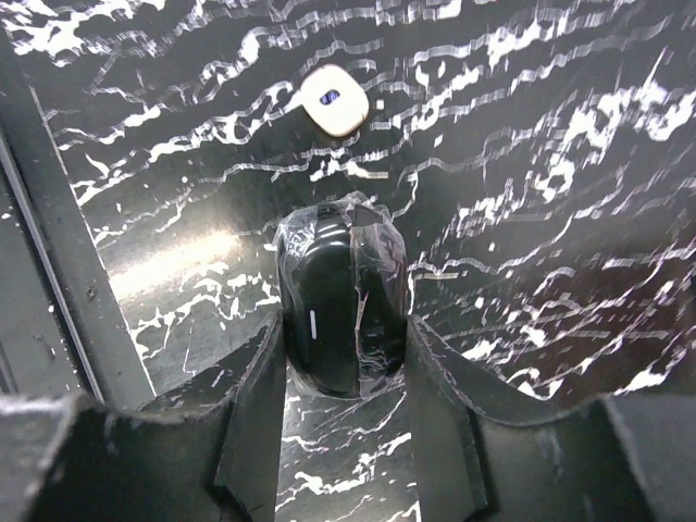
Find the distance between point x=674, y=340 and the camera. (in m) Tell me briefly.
Point x=674, y=340 sits 0.363 meters from the camera.
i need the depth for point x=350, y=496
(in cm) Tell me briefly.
In this image, the depth of point x=350, y=496 is roughly 31.4 centimeters.
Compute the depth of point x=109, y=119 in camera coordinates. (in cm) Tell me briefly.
Point x=109, y=119 has a depth from the camera of 34.3 centimeters.
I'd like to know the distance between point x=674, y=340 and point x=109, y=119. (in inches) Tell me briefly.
Point x=109, y=119 lies at a distance from point x=674, y=340 of about 20.1 inches.
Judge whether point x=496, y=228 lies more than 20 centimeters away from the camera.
Yes.
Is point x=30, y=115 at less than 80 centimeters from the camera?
Yes.
